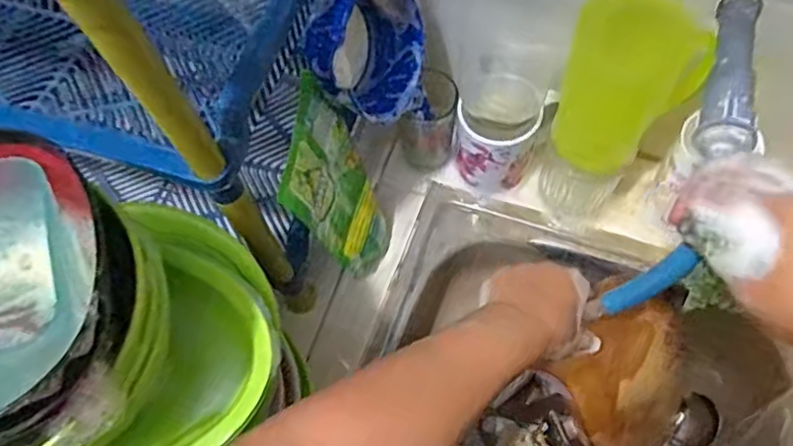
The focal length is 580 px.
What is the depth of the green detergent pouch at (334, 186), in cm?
52.6
